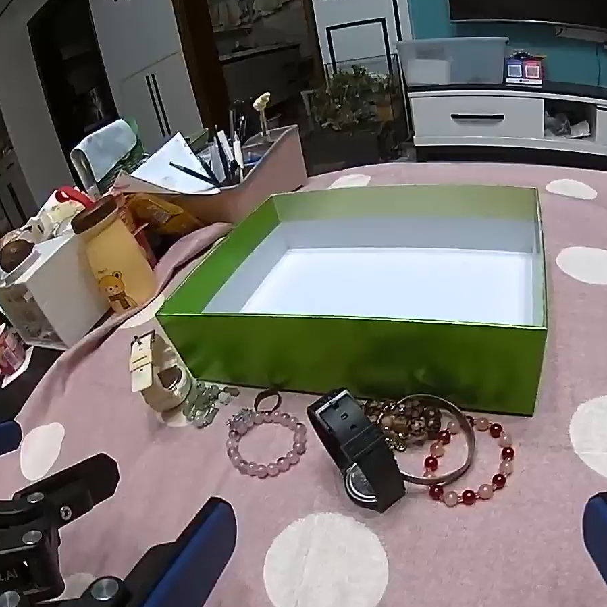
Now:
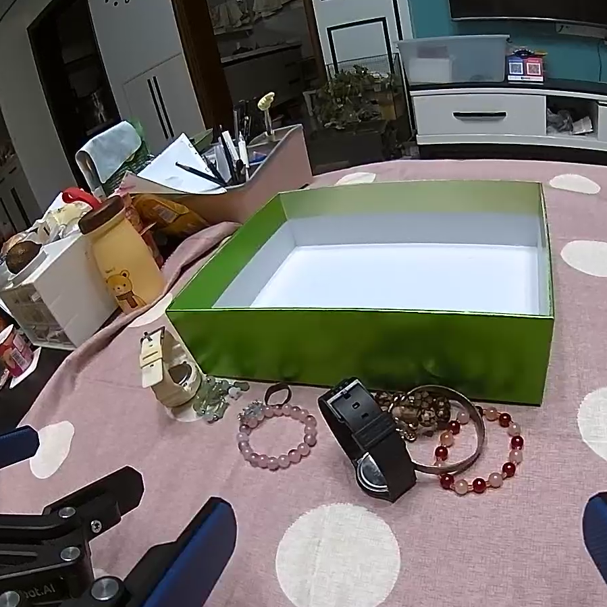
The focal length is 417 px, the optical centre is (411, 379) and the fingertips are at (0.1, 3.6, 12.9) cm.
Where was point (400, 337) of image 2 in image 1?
[391, 346]
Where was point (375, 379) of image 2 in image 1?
[365, 387]
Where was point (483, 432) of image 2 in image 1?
[474, 442]
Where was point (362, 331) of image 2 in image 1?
[353, 339]
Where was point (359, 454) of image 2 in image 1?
[347, 464]
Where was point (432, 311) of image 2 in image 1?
[423, 321]
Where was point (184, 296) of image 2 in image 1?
[176, 299]
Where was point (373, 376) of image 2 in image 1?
[363, 384]
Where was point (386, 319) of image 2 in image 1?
[377, 327]
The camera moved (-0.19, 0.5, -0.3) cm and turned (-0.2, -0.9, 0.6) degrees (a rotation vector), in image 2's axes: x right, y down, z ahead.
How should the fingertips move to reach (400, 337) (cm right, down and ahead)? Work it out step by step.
Match in image 1: (391, 346)
Lens distortion: small
With the camera's turn undone = (391, 346) rotated by (0.2, 0.9, -0.6) degrees = (397, 345)
Shift in y = 345 - 337 = 8 px, too small to triangulate
Depth ≈ 24.8 cm
Right of the camera = (x - centre x) * depth / focal length = (400 - 411) * 24.8 / 417 = -0.7 cm
Down from the camera = (y - centre y) * depth / focal length = (337 - 379) * 24.8 / 417 = -2.5 cm
Offset = (right, down, depth) - fingertips = (-0.7, -2.5, 24.8) - (0.1, 3.6, 12.9) = (-0.8, -6.1, 11.9) cm
Is that point where the fingertips would close? no
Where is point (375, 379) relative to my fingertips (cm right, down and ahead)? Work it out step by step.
Match in image 1: (365, 387)
Lens distortion: small
With the camera's turn undone = (365, 387) rotated by (0.2, 0.9, -0.6) degrees = (372, 386)
Shift in y = 386 - 379 = 7 px, too small to triangulate
Depth ≈ 28.2 cm
Right of the camera = (x - centre x) * depth / focal length = (375 - 411) * 28.2 / 417 = -2.4 cm
Down from the camera = (y - centre y) * depth / focal length = (379 - 379) * 28.2 / 417 = 0.0 cm
Offset = (right, down, depth) - fingertips = (-2.4, 0.0, 28.2) - (0.1, 3.6, 12.9) = (-2.5, -3.6, 15.3) cm
Is that point where the fingertips would close? no
